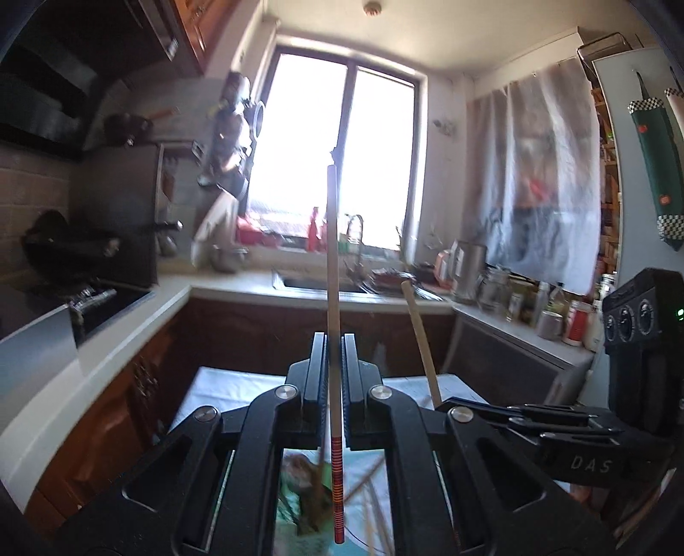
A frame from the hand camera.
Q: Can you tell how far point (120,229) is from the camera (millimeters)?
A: Point (120,229) sits about 620 mm away.
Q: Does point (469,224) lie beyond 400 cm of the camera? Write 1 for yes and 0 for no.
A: 0
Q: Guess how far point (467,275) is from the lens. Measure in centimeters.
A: Its depth is about 131.7 cm.
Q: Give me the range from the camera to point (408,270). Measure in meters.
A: 1.716 m from the camera.
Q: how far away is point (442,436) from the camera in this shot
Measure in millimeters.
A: I'd estimate 66 mm.
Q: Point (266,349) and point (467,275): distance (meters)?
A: Looks like 1.081 m.
